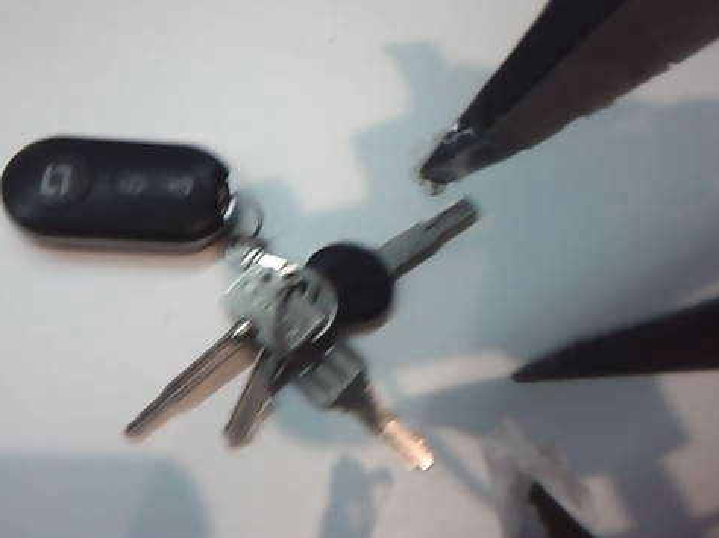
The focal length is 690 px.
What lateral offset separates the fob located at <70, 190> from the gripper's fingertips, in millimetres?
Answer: left by 59
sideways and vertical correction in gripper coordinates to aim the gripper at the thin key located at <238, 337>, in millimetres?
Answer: left by 10, down by 49
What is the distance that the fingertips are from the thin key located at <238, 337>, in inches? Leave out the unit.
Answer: 4.2
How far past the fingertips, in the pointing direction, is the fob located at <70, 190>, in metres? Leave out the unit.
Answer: 0.115
